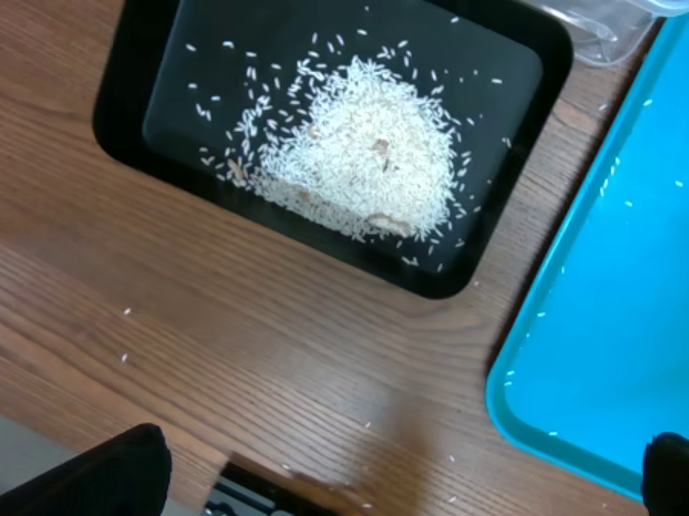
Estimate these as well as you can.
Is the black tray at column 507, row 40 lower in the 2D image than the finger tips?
No.
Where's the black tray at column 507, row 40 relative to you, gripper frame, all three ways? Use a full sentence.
You'd move 2.5 inches to the right, 2.7 inches up and 11.4 inches forward.
